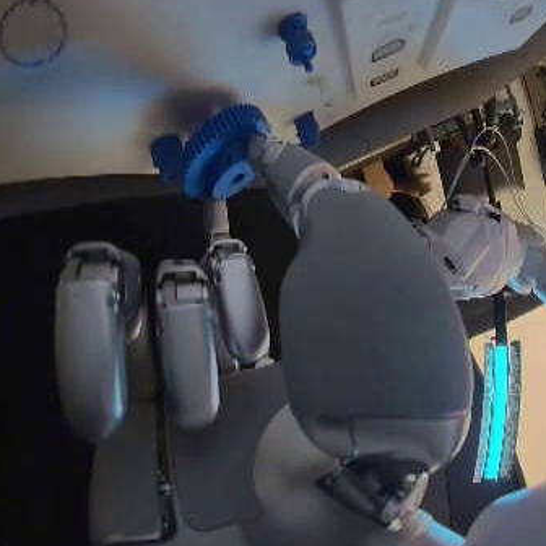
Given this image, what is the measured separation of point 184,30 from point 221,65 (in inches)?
1.17

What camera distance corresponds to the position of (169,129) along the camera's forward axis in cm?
11.4

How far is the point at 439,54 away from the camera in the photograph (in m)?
0.109

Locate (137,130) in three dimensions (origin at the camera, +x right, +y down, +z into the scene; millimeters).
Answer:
(-78, -63, 100)

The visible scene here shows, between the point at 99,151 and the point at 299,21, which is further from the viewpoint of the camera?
the point at 99,151

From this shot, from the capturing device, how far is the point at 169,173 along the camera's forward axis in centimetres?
12.5

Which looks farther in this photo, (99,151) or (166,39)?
(99,151)

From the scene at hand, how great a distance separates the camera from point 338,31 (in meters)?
0.081

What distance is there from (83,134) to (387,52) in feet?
0.594

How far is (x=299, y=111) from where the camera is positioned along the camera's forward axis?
0.164 metres

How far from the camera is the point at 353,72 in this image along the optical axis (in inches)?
4.54

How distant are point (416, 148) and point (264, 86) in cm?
157.3

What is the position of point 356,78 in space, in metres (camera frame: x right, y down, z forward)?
(0.060, -0.109, 0.124)

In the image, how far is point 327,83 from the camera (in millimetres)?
132

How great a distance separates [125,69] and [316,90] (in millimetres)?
129

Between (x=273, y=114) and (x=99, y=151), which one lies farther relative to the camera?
(x=273, y=114)

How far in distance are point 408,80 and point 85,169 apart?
27.3 cm

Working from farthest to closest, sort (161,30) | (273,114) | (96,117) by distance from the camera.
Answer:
(273,114) > (96,117) > (161,30)

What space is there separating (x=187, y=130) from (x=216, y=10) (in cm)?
8.0

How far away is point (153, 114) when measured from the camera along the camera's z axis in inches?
3.72

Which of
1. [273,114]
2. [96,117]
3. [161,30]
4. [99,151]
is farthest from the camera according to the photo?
[273,114]

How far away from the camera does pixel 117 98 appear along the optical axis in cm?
7.0

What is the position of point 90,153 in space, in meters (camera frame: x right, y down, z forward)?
(-0.106, -0.051, 0.092)
